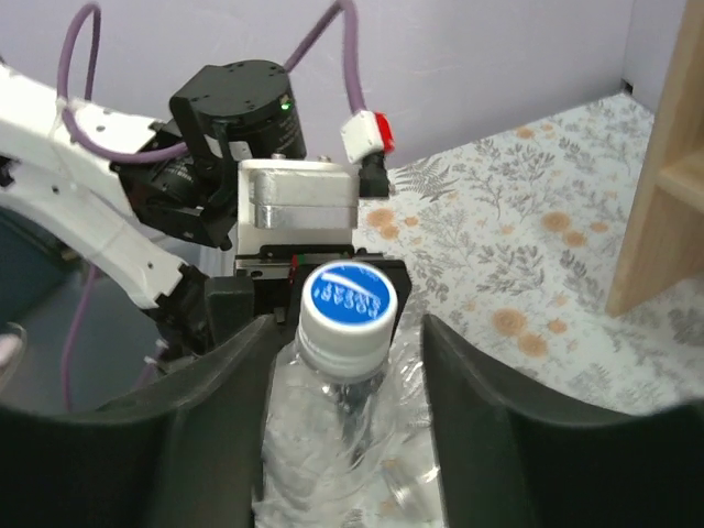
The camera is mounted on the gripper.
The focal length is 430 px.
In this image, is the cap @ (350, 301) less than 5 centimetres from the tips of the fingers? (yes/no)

Yes

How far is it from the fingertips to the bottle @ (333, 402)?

Around 0.027 metres to the bottle @ (333, 402).

